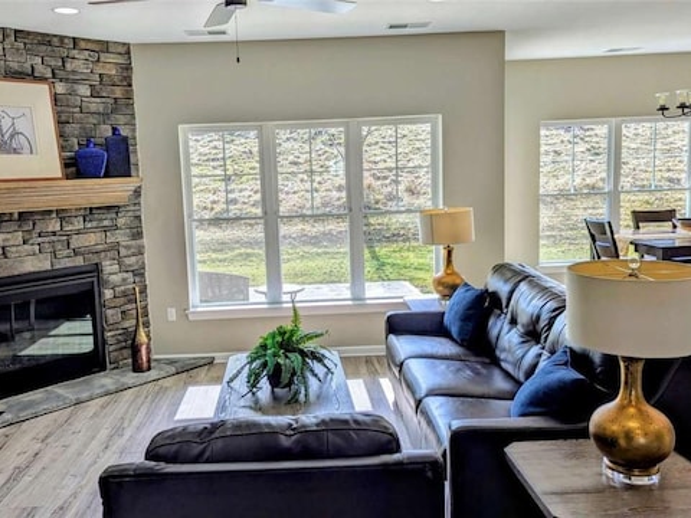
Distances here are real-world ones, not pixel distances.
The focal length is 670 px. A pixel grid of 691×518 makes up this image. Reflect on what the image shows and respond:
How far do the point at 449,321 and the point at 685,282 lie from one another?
8.14ft

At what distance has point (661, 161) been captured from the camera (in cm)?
753

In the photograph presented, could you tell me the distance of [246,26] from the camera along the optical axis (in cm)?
489

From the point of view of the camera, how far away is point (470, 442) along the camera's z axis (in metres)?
2.51

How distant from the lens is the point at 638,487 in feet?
7.09

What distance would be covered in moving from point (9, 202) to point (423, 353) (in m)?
3.06

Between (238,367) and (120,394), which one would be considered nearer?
(238,367)

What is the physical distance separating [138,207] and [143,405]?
1725 mm

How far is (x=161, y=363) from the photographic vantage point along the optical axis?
5610 mm

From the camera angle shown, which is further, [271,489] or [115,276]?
[115,276]

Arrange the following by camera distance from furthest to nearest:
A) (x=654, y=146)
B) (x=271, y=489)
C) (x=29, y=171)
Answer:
(x=654, y=146)
(x=29, y=171)
(x=271, y=489)

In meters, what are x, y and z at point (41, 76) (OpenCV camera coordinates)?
(-2.29, -1.37, 4.90)

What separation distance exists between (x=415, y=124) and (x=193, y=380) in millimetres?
2820

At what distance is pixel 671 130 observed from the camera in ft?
24.6

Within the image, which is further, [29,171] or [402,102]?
[402,102]

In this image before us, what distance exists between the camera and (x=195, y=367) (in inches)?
219

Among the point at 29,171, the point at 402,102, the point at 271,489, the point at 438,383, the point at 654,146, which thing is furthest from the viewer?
the point at 654,146

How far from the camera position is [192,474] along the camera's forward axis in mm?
1746

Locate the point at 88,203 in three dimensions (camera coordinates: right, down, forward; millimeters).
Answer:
(-1994, -430, 5079)

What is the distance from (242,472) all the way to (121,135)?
4148mm

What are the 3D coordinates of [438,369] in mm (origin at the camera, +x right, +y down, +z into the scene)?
(514, 612, 3737)

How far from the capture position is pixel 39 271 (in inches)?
196

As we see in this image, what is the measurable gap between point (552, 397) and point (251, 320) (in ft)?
11.7
